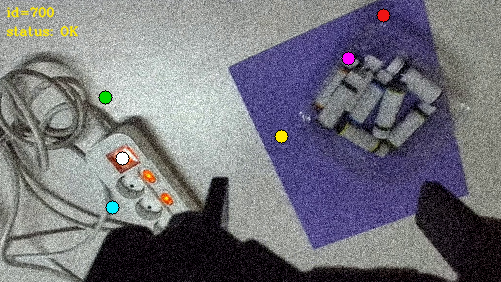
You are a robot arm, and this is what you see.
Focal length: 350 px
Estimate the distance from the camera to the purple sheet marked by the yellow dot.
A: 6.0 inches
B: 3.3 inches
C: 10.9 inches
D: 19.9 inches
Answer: D
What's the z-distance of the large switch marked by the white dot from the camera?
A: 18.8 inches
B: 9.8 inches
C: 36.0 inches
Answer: A
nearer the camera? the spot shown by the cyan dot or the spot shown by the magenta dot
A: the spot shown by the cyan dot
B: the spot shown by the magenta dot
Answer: B
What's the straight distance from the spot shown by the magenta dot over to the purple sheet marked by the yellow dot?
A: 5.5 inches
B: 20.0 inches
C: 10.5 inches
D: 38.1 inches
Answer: A
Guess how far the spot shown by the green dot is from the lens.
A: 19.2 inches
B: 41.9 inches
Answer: A
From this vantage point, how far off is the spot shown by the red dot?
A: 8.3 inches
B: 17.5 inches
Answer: B
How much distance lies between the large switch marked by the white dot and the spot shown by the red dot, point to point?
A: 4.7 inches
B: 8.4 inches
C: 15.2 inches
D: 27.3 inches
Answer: C
